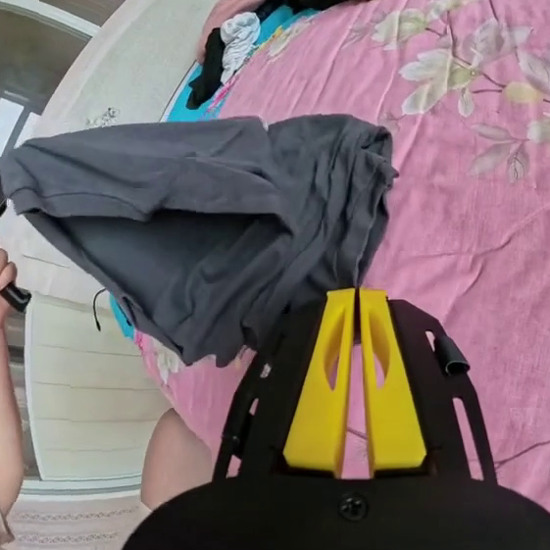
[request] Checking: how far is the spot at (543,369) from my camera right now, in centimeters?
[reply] Around 8.5 centimeters.
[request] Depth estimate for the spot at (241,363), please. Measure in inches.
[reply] It's roughly 10.4 inches from the lens.
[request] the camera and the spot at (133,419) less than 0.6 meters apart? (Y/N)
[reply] N.
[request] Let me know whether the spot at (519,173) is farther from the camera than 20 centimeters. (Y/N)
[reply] N.
